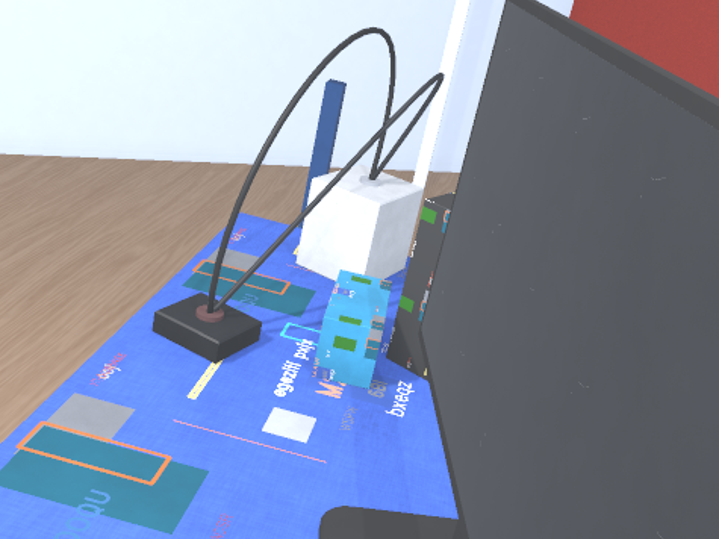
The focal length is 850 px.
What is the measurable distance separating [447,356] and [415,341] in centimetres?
24.9

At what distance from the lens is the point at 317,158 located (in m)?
2.931

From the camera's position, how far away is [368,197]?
108.8cm

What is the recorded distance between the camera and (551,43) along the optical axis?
558mm

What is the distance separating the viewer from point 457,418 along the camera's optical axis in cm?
63.4

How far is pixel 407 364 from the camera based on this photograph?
960 mm

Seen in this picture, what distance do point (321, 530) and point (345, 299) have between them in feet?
0.996

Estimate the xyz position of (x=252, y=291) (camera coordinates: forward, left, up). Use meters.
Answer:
(1.065, 0.133, -0.027)

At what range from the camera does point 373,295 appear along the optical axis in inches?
37.45

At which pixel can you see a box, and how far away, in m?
[351, 329], 0.883 m

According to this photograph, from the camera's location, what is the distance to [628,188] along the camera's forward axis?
0.398m

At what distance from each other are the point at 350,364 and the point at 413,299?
0.103 m

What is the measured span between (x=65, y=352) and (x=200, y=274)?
1.467 metres

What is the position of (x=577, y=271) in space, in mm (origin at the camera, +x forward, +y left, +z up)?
(446, -115, -1)

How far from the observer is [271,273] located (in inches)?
44.26
